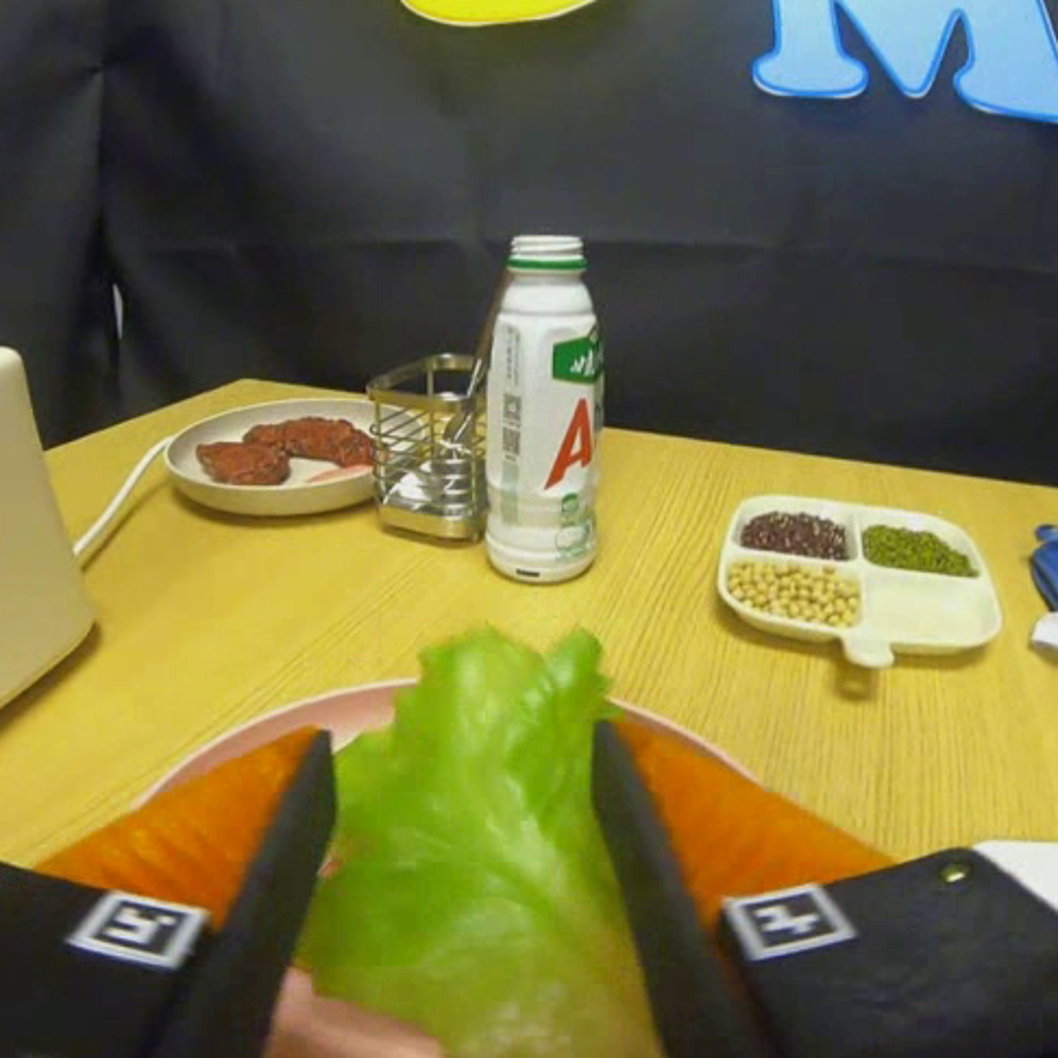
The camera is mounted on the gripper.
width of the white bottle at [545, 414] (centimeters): 6
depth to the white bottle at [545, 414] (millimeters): 331
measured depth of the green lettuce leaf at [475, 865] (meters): 0.11
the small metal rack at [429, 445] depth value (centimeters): 40
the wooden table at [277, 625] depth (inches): 13
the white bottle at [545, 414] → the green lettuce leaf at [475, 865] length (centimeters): 25
